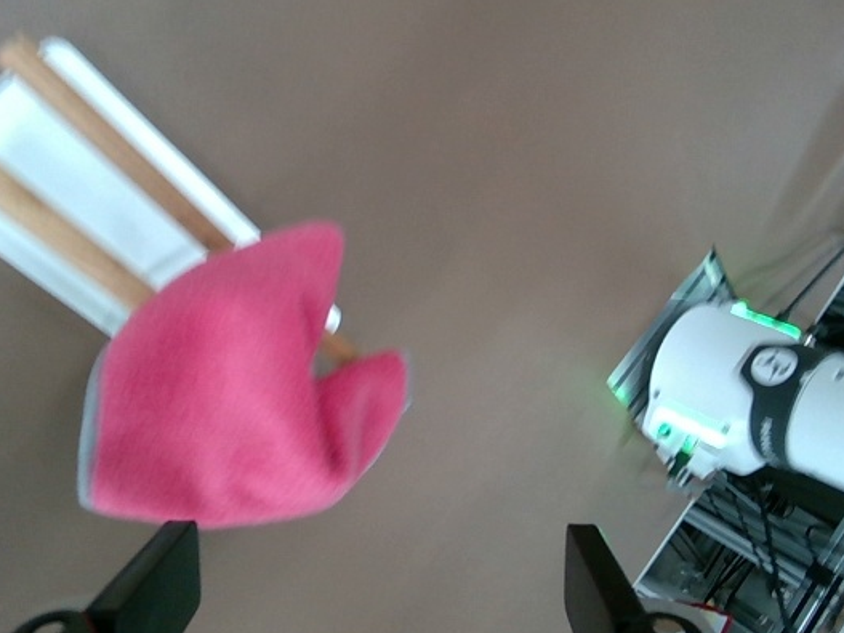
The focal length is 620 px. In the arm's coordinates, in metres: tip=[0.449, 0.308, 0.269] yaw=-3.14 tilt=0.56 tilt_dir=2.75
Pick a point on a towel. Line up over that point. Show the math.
Towel: pixel (229, 404)
Where the gripper would land: (264, 384)
Gap right in the picture ≈ -0.013 m
Gap up in the picture ≈ -0.007 m
Picture right, in the arm's axes = (cos(yaw), sin(yaw)) = (cos(-3.14), sin(-3.14)) = (-1.000, -0.002)
Picture up, in the arm's axes = (-sin(yaw), cos(yaw)) = (0.002, -1.000)
Move = gap right · picture right + gap up · picture up = -0.013 · (-1.000, -0.002) + (-0.007) · (0.002, -1.000) = (0.013, 0.007) m
Target = tip + move = (0.449, 0.308) + (0.013, 0.007) = (0.462, 0.315) m
Length of the move = √(0.013² + 0.007²) = 0.015 m
Lined up to begin with (within 0.02 m)? 0.015 < 0.02, so yes
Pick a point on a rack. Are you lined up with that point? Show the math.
Rack: pixel (74, 181)
Where the gripper would land: (264, 384)
Gap right in the picture ≈ -0.053 m
Gap up in the picture ≈ 0.074 m
Picture right, in the arm's axes = (cos(yaw), sin(yaw)) = (cos(-3.14), sin(-3.14)) = (-1.000, -0.002)
Picture up, in the arm's axes = (-sin(yaw), cos(yaw)) = (0.002, -1.000)
Move = gap right · picture right + gap up · picture up = -0.053 · (-1.000, -0.002) + 0.074 · (0.002, -1.000) = (0.053, -0.074) m
Target = tip + move = (0.449, 0.308) + (0.053, -0.074) = (0.502, 0.234) m
Length of the move = √(0.053² + (-0.074)²) = 0.091 m
Lined up (within 0.02 m)? 0.091 ≥ 0.02, so no
